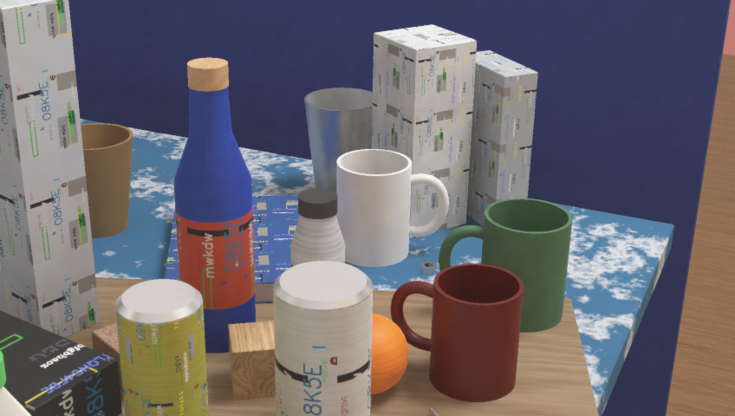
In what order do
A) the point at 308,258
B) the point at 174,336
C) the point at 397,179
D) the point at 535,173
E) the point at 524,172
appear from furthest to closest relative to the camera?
the point at 535,173, the point at 524,172, the point at 397,179, the point at 308,258, the point at 174,336

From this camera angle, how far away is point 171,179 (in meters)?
1.18

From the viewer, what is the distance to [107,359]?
2.264ft

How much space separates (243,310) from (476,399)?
19.8 cm

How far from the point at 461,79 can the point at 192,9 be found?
0.51m

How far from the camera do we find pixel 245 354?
2.505 ft

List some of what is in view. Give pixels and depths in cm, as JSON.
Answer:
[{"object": "bottle", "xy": [215, 208], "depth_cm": 78.8}]

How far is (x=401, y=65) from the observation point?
3.250ft

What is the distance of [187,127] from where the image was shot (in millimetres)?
1449

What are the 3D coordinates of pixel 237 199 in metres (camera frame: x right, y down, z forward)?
(-0.099, -0.006, 0.794)

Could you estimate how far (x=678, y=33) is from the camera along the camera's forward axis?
3.717 feet

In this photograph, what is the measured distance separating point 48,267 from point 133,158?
16.83 inches

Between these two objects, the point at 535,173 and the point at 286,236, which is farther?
the point at 535,173

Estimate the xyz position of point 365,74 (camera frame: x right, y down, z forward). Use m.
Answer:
(-0.003, -0.166, 1.307)

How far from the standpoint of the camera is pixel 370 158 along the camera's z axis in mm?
1012

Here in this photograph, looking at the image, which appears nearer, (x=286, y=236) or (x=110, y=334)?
(x=110, y=334)

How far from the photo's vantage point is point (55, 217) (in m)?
0.81

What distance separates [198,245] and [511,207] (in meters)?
0.28
